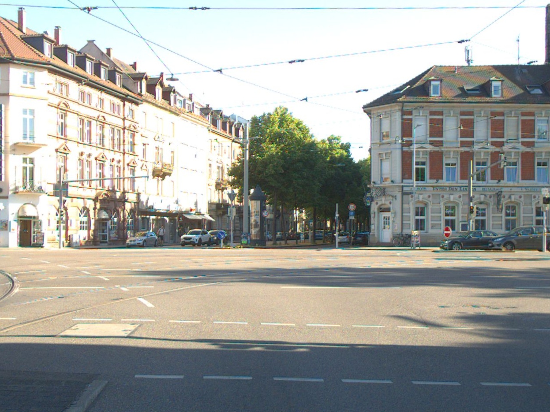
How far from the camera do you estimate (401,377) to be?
727 cm

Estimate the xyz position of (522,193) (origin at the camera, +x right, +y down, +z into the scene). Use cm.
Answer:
(2014, -98, 5871)

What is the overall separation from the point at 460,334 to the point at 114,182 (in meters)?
63.9

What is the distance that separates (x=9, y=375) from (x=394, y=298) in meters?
9.34

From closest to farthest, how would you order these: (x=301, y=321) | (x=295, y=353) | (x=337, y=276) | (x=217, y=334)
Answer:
1. (x=295, y=353)
2. (x=217, y=334)
3. (x=301, y=321)
4. (x=337, y=276)

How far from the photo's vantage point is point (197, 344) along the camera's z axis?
8775 mm

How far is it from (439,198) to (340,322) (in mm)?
49023

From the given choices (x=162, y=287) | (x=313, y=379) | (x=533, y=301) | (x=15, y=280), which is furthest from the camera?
(x=15, y=280)

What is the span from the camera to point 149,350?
826 centimetres

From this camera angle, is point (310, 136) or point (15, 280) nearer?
point (15, 280)

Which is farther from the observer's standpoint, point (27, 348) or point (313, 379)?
point (27, 348)

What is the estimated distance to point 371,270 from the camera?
22601 mm

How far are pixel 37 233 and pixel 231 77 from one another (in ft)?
138

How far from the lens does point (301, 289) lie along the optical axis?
16.1 m

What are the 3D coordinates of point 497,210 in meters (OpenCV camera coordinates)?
(18.14, 0.40, 58.72)

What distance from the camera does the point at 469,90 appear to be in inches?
2365

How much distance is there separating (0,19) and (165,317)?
5772 millimetres

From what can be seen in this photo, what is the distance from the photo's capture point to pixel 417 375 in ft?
24.2

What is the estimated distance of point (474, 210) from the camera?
53487 millimetres

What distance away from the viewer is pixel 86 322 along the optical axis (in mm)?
10291

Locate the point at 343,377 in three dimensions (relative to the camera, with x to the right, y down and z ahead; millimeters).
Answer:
(690, 1644, 7153)

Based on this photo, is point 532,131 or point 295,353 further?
point 532,131

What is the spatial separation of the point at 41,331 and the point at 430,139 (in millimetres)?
52052
